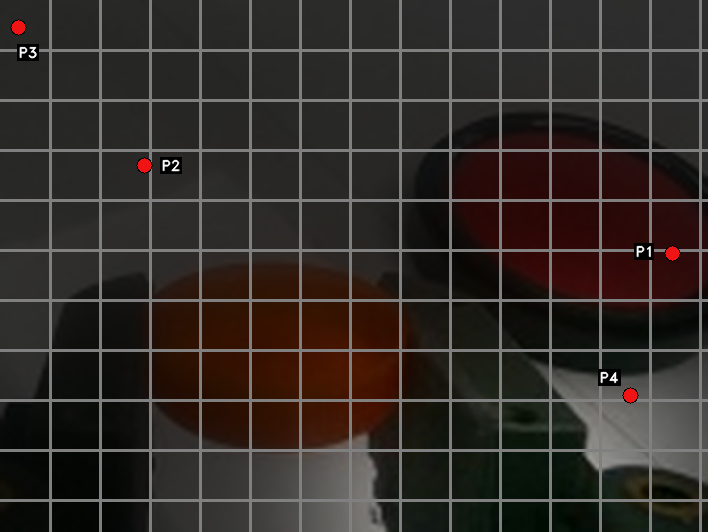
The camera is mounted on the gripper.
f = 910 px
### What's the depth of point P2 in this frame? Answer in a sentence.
Point P2 lies at roughly 20.7 centimetres from the camera.

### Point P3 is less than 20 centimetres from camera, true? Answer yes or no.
no

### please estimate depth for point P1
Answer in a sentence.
The camera sees point P1 at a depth of 19.8 centimetres.

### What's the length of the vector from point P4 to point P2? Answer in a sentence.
As the crow flies, point P4 to point P2 is 11.3 centimetres.

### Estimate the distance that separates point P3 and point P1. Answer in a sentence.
From point P3 to point P1 it is 17.0 centimetres.

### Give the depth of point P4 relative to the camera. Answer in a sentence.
Point P4 sits 18.5 centimetres from the camera.

